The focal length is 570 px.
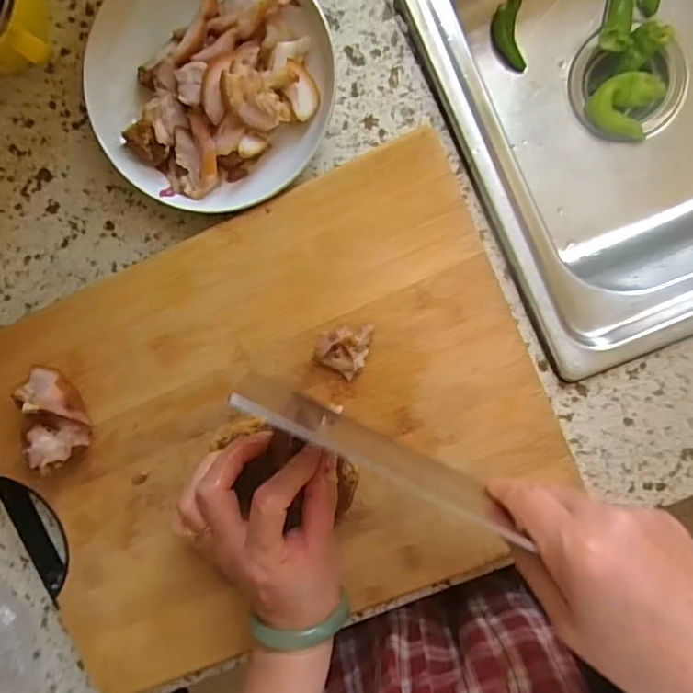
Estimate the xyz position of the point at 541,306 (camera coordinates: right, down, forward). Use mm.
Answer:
(134, -27, 394)

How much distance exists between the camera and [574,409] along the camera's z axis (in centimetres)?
41.1

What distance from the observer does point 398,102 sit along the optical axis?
0.396 meters

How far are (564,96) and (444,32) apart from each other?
25.0cm

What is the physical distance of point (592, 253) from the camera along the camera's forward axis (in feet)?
1.913

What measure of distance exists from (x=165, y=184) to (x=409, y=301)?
18.6 centimetres

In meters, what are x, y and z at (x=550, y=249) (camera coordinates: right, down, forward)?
(0.145, -0.069, 0.409)

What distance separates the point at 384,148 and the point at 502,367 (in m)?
0.164

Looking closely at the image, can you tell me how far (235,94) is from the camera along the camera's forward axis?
360mm

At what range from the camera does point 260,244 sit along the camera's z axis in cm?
38.7

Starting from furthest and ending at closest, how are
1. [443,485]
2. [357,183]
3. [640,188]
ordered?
[640,188] > [357,183] > [443,485]

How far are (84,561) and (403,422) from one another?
26.2 centimetres

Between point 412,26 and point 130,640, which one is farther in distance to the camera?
point 130,640

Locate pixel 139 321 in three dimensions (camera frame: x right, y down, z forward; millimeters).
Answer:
(-146, -18, 404)

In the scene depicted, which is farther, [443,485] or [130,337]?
[130,337]

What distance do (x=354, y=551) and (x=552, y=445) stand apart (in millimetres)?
159

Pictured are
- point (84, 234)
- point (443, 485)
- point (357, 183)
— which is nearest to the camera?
point (443, 485)

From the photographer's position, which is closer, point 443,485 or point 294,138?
point 443,485

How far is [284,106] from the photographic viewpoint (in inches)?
14.69

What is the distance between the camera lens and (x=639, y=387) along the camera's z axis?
0.406m

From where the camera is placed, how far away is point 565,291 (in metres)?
0.411

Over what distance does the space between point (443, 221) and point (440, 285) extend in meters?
0.042

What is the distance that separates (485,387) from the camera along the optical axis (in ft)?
1.274
